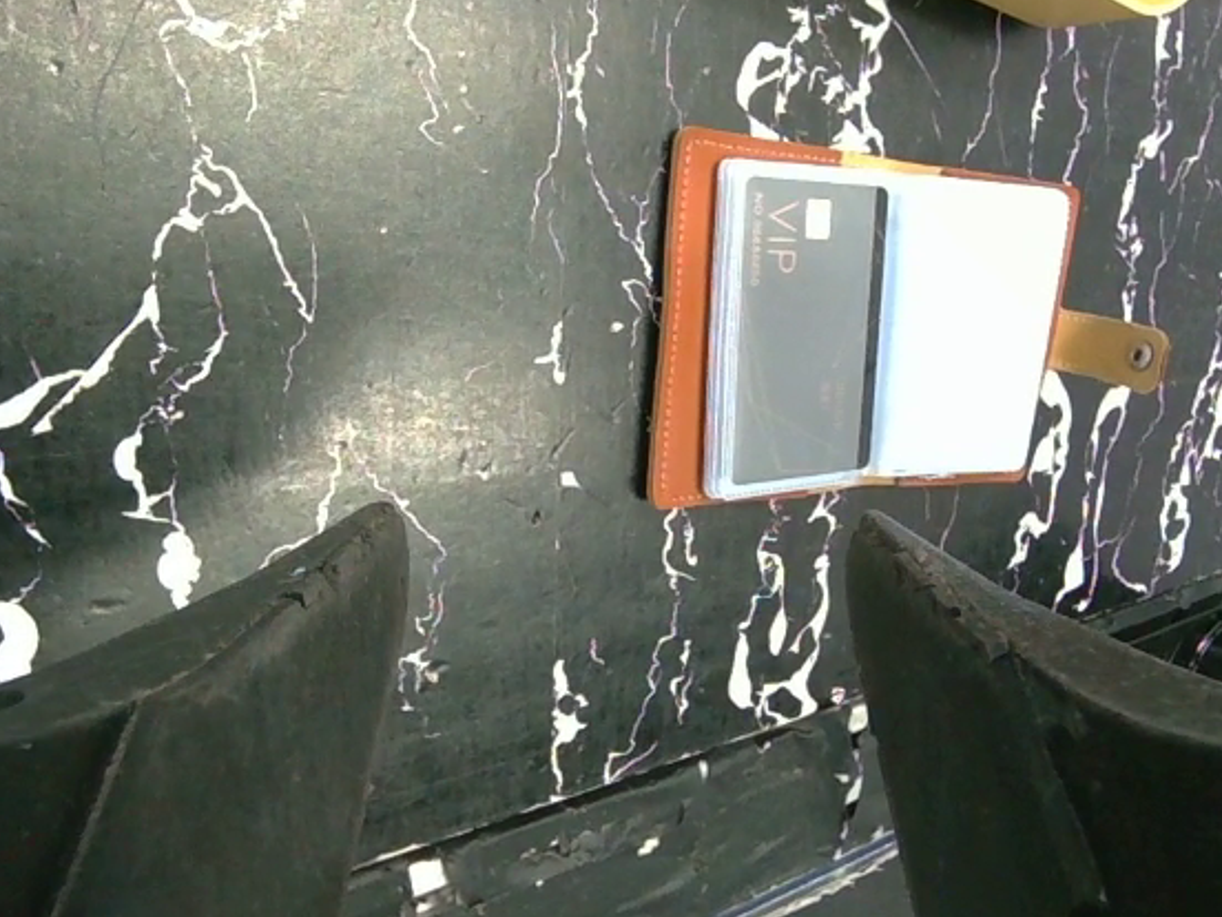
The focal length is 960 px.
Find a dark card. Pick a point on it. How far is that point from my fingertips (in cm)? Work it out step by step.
Where the fingertips would meet: pixel (622, 531), depth ≈ 14.9 cm
Dark card: pixel (809, 229), depth ≈ 27.1 cm
Ahead = object depth − fingertip depth = 27.1 − 14.9 = 12.2 cm
Right of the fingertips ≈ 5.1 cm
Down from the fingertips ≈ -7.1 cm
Total distance = √(ahead² + right² + down²) = √(12.2² + 5.1² + (-7.1)²) = 15.0 cm
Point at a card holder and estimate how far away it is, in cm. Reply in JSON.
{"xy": [1114, 351], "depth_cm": 32.3}
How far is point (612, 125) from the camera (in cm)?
24.5
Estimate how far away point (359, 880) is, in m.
0.249
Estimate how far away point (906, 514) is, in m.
0.336
